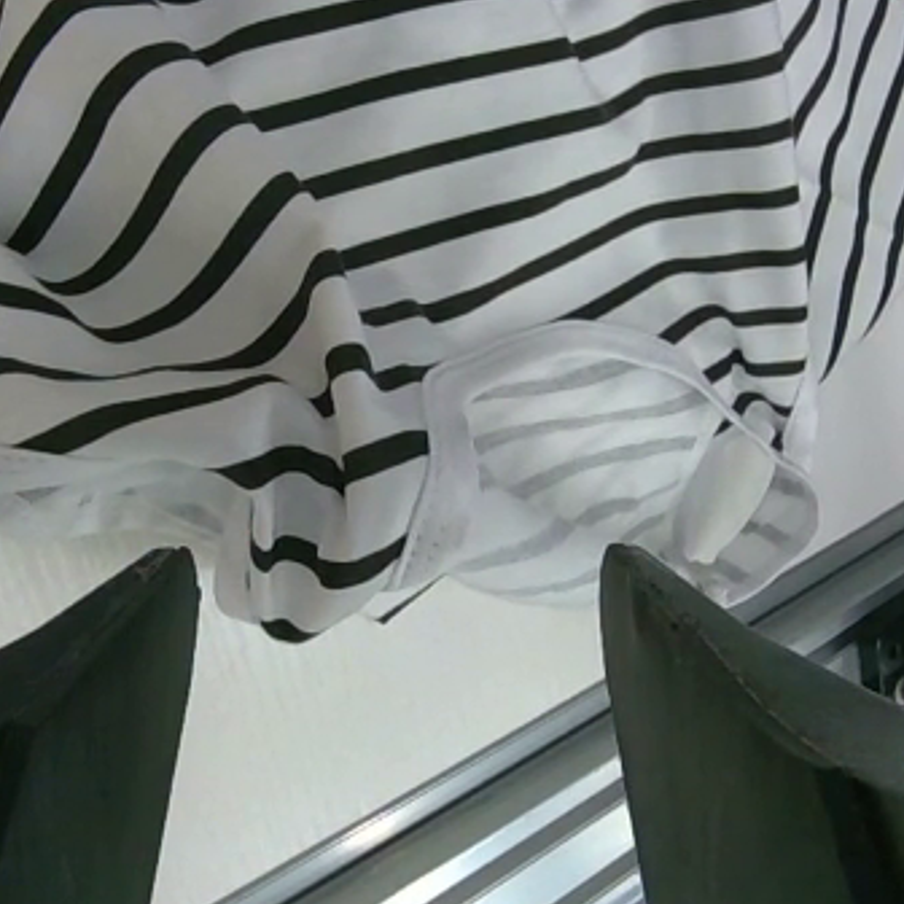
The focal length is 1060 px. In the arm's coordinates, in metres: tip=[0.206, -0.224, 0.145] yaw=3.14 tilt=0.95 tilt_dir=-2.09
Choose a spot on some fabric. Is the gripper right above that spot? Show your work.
Fabric: at (364, 192)
Where the gripper would land: (230, 517)
Error right in the image ≈ 0.053 m
Error up in the image ≈ 0.068 m
Image right, in the arm's axes = (cos(yaw), sin(yaw)) = (cos(3.14), sin(3.14)) = (-1.000, 0.002)
Image up, in the arm's axes = (-sin(yaw), cos(yaw)) = (-0.002, -1.000)
Move = error right × image right + error up × image up = 0.053 × (-1.000, 0.002) + 0.068 × (-0.002, -1.000) = (-0.053, -0.068) m
Target = tip + move = (0.206, -0.224) + (-0.053, -0.068) = (0.153, -0.292) m
Distance to move = √((-0.053)² + (-0.068)²) = 0.086 m
Lined up (within 0.02 m)? 0.086 ≥ 0.02, so no
